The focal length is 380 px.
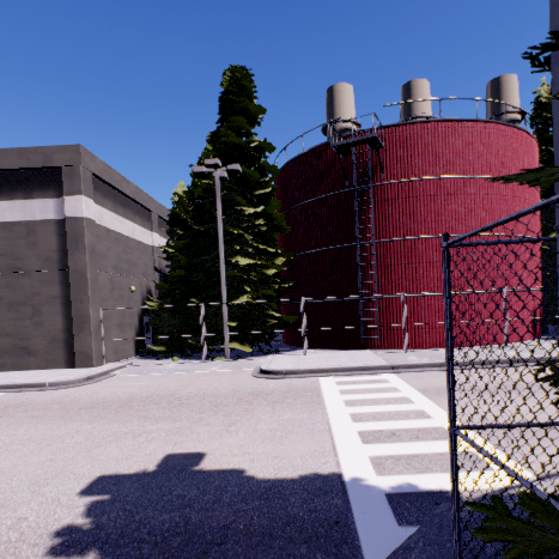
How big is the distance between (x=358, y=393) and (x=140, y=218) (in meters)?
21.1

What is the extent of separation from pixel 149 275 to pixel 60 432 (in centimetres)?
1923

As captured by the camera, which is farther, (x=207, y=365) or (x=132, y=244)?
(x=132, y=244)

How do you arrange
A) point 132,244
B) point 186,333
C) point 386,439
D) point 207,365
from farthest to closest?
point 132,244 > point 186,333 > point 207,365 > point 386,439

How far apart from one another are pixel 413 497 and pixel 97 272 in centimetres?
1936

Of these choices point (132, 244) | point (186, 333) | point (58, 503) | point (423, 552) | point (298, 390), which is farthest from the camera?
point (132, 244)

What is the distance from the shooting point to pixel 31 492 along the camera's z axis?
6.01 m

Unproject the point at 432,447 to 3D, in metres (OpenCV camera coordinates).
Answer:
(2.87, 3.13, 6.70)

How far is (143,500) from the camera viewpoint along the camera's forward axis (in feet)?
17.9

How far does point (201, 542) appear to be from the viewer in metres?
4.29

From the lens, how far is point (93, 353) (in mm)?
19279

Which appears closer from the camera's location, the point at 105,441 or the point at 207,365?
the point at 105,441

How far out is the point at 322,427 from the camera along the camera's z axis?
27.1 feet

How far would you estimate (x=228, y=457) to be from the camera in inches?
271

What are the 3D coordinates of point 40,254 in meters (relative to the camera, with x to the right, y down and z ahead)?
(-11.84, -1.14, 20.03)

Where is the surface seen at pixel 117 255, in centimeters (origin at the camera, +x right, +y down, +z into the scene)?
(-939, -129, 2332)

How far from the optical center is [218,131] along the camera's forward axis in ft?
76.6

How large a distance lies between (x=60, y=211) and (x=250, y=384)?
13686 mm

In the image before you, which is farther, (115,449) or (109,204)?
(109,204)

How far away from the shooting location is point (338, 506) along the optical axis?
4851 mm

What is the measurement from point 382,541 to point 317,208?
21.0 meters

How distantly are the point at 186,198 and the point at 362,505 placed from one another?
22.9m

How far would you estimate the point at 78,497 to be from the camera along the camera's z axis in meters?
5.72
